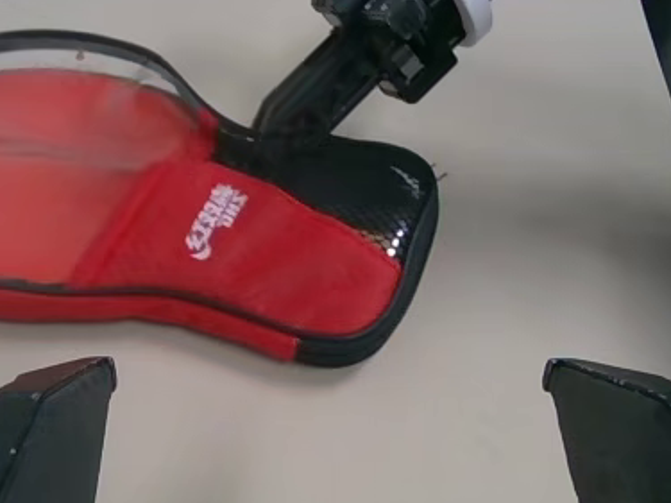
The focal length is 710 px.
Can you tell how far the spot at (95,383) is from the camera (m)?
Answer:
Roughly 0.093 m.
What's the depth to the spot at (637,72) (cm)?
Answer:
48.9 cm, roughly.
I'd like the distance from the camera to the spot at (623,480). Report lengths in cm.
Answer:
Estimated at 8.3 cm.
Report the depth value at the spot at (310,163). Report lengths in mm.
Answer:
I'd estimate 328 mm.
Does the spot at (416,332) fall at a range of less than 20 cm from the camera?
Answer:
Nope
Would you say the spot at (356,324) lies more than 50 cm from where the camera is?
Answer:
Nope
